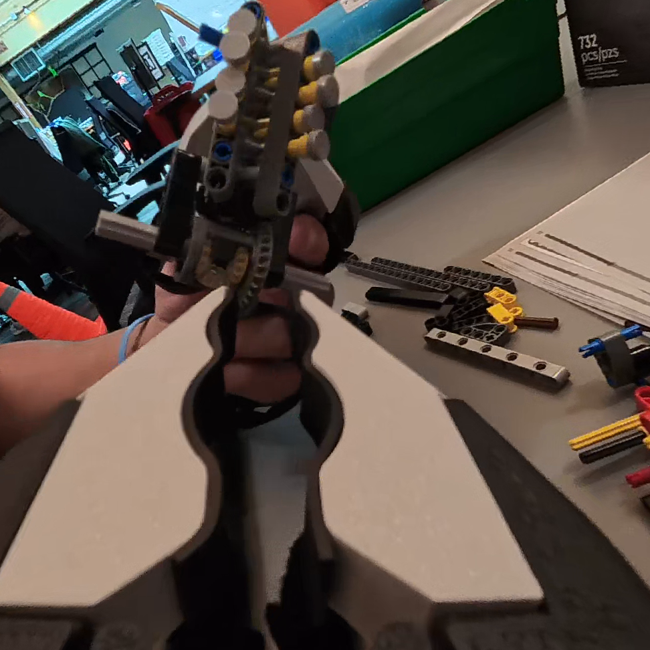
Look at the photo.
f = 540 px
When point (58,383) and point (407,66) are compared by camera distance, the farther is point (407,66).
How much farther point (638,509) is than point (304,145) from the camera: 0.05 m.
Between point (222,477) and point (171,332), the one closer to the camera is point (171,332).
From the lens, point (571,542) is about 0.07 m away.
